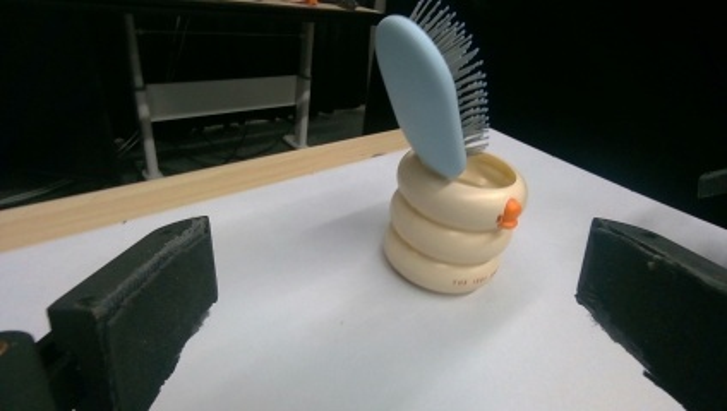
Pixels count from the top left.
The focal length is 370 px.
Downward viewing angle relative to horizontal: 32°
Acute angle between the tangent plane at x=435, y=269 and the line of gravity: 11°
